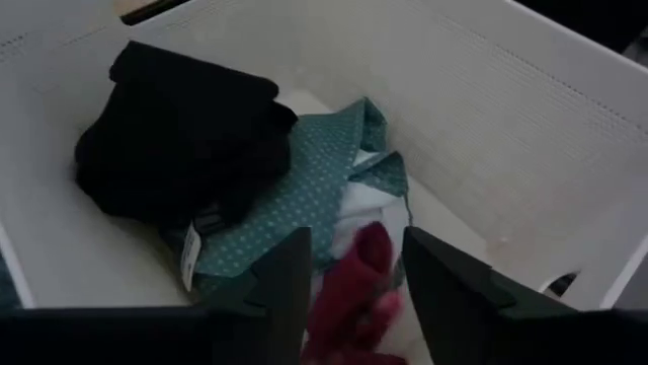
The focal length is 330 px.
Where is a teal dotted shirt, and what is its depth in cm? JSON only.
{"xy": [294, 193], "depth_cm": 25.6}
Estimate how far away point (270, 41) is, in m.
0.37
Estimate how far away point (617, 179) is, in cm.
21.1
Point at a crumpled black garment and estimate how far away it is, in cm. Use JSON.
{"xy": [178, 128], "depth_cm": 21.8}
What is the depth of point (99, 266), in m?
0.18
